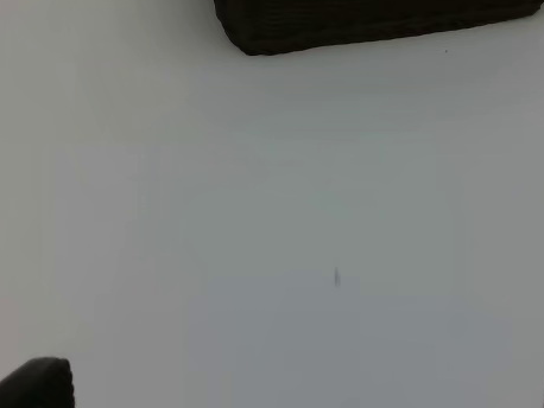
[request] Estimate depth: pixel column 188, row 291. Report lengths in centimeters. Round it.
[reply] 42
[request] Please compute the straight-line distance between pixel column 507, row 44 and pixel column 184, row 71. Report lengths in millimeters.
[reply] 243
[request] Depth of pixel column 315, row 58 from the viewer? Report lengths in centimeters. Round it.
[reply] 54
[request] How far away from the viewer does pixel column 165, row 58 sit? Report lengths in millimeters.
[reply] 541
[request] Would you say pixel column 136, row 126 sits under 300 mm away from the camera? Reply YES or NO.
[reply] NO
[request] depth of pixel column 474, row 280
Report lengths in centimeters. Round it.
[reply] 42
